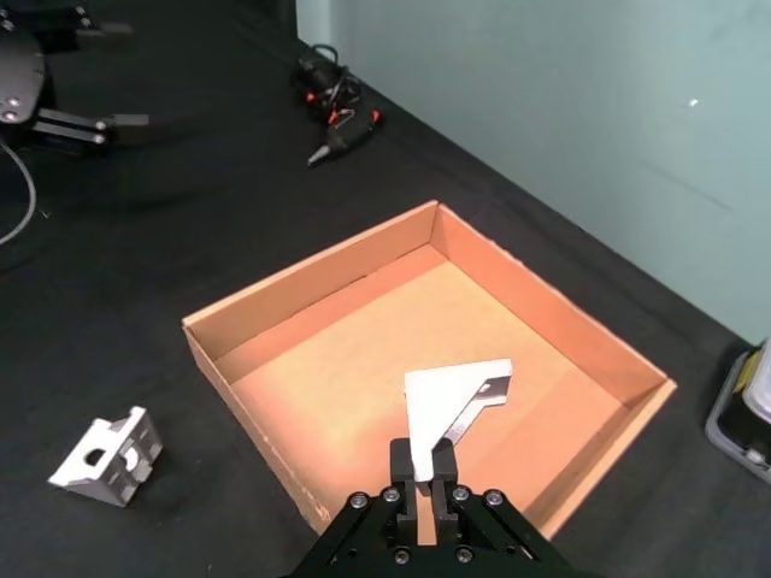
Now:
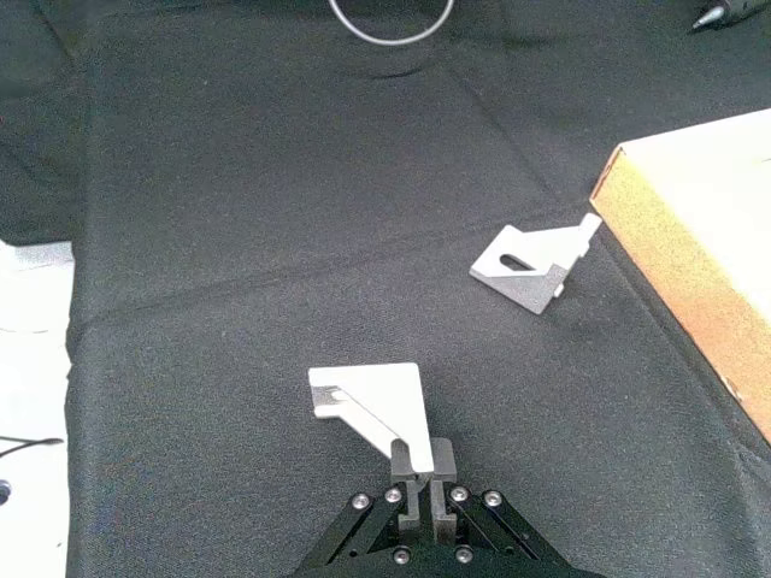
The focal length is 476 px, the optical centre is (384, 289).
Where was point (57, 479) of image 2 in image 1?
out of view
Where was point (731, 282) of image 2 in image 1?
[265, 436]
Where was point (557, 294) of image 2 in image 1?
[143, 479]
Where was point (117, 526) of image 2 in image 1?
out of view
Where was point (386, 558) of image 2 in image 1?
on the gripper
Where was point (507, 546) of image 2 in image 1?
on the gripper
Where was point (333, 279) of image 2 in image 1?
out of view
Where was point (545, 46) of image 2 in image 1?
[172, 205]
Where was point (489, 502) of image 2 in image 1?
on the gripper
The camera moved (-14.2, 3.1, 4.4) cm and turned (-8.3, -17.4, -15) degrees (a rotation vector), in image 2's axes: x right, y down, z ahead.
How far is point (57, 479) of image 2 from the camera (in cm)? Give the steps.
In image 1: out of view, so can't triangulate
Depth by eye ≈ 64.0 cm
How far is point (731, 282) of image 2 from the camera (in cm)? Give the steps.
In image 1: (265, 436)
Lens distortion: small
Without the rotation = (265, 436) rotated by (8.3, 17.4, 15) degrees = (389, 345)
Disparity in x = 389 - 731 = -342 px
Pixels from centre = 389 - 384 = 5 px
Depth = (focal length * move right - pixels from centre * move ahead) / disparity = (476 * (-14.2) - 5 * 4.4) / (-342) = (-6759.2 - 22) / (-342) = -6781.2 / (-342) = 19.8 cm
